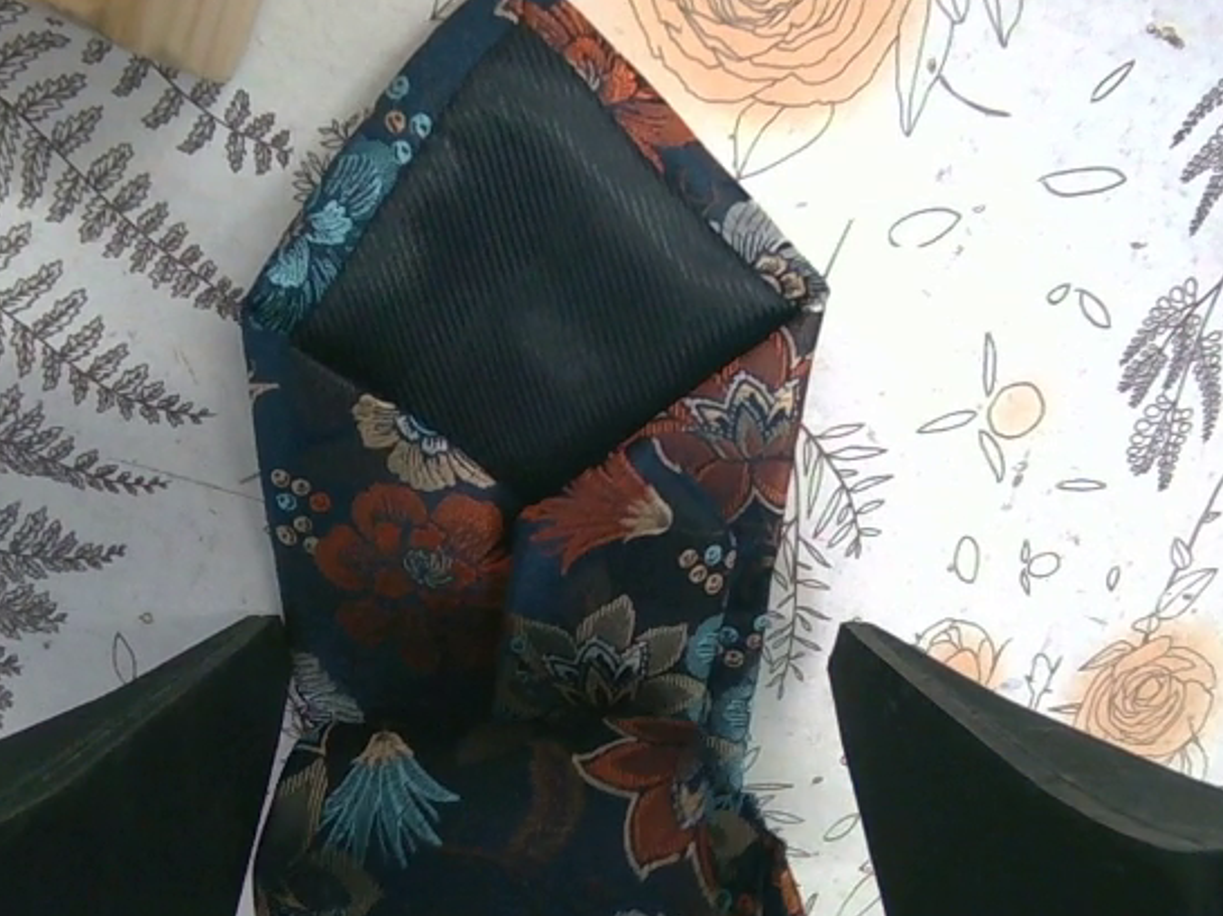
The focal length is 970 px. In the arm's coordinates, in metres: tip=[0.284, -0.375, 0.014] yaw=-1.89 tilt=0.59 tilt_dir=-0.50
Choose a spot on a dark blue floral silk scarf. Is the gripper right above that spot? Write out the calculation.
Dark blue floral silk scarf: pixel (521, 874)
Spot straight below the gripper: (563, 637)
Error right in the image ≈ -0.009 m
Error up in the image ≈ -0.014 m
Image right, in the arm's axes = (cos(yaw), sin(yaw)) = (cos(-1.89), sin(-1.89)) = (-0.314, -0.949)
Image up, in the arm's axes = (-sin(yaw), cos(yaw)) = (0.949, -0.314)
Move = error right · image right + error up · image up = -0.009 · (-0.314, -0.949) + (-0.014) · (0.949, -0.314) = (-0.010, 0.013) m
Goal = tip + move = (0.284, -0.375) + (-0.010, 0.013) = (0.274, -0.362) m
Distance to move = √((-0.010)² + 0.013²) = 0.016 m
Lined up (within 0.02 m)? 0.016 < 0.02, so yes
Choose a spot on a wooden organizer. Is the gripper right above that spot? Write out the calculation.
Wooden organizer: pixel (171, 12)
Spot straight below the gripper: (563, 637)
Error right in the image ≈ -0.042 m
Error up in the image ≈ 0.081 m
Image right, in the arm's axes = (cos(yaw), sin(yaw)) = (cos(-1.89), sin(-1.89)) = (-0.314, -0.949)
Image up, in the arm's axes = (-sin(yaw), cos(yaw)) = (0.949, -0.314)
Move = error right · image right + error up · image up = -0.042 · (-0.314, -0.949) + 0.081 · (0.949, -0.314) = (0.090, 0.014) m
Goal = tip + move = (0.284, -0.375) + (0.090, 0.014) = (0.374, -0.361) m
Distance to move = √(0.090² + 0.014²) = 0.091 m
Lined up (within 0.02 m)? 0.091 ≥ 0.02, so no
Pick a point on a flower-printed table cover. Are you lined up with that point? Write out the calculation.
Flower-printed table cover: pixel (1143, 185)
Spot straight below the gripper: (563, 637)
Error right in the image ≈ 0.087 m
Error up in the image ≈ 0.068 m
Image right, in the arm's axes = (cos(yaw), sin(yaw)) = (cos(-1.89), sin(-1.89)) = (-0.314, -0.949)
Image up, in the arm's axes = (-sin(yaw), cos(yaw)) = (0.949, -0.314)
Move = error right · image right + error up · image up = 0.087 · (-0.314, -0.949) + 0.068 · (0.949, -0.314) = (0.037, -0.104) m
Goal = tip + move = (0.284, -0.375) + (0.037, -0.104) = (0.321, -0.479) m
Distance to move = √(0.037² + (-0.104)²) = 0.110 m
Lined up (within 0.02 m)? 0.110 ≥ 0.02, so no
